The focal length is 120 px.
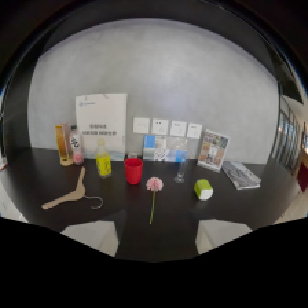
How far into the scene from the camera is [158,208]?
380 mm

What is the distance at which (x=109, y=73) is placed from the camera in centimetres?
50.4

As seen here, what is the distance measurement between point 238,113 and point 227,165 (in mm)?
361

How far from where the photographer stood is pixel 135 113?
2.007 feet

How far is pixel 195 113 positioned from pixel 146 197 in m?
0.509

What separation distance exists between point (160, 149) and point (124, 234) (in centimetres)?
48.6

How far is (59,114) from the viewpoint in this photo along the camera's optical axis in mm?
572

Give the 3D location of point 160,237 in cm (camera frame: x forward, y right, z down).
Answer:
(28.0, 1.7, 23.1)

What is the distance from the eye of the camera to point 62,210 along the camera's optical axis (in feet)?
0.934

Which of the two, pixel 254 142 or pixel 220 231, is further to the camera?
pixel 254 142

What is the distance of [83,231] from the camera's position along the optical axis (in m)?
0.071

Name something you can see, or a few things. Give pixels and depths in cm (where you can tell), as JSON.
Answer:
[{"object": "dark table", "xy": [41, 172]}, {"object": "grey wall", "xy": [172, 69], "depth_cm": 51.1}, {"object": "yellow bottle", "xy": [103, 163], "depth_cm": 45.5}]

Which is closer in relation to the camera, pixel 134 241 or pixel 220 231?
pixel 220 231

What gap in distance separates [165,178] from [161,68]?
1.846 feet

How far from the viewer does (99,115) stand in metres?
0.508

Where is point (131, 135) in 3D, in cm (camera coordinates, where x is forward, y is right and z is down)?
(66.3, -12.8, -10.9)

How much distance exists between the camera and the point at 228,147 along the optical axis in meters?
0.717

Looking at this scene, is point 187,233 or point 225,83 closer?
point 187,233
